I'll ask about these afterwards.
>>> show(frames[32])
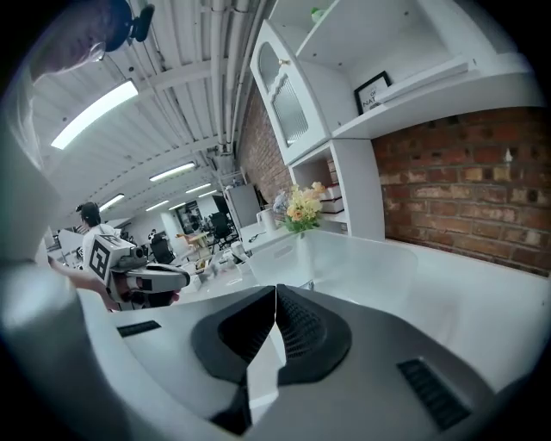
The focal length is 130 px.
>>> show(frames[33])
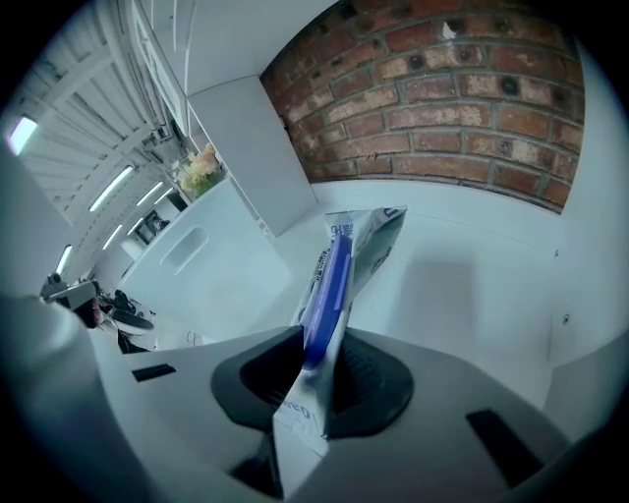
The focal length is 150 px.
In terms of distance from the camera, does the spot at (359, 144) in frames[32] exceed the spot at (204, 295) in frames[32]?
no
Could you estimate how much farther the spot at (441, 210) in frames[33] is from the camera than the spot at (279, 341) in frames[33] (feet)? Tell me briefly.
0.6 ft, approximately.
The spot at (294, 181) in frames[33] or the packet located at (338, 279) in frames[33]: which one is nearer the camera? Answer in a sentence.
The packet located at (338, 279) in frames[33] is in front.
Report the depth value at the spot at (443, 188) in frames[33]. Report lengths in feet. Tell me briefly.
0.8 ft or so.
